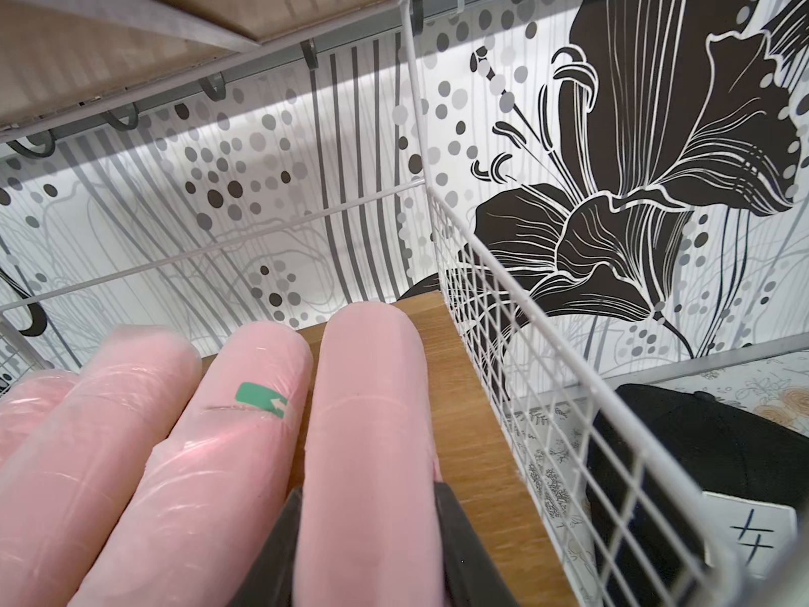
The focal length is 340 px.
> Which way — right or left — should the gripper move to line up with the teal sticker?
left
> To align with the stationary gripper, must the roll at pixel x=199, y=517 move right? Yes or no?
Yes.
> For moving the teal sticker to the roll, state the direction in the image: up or down.
down
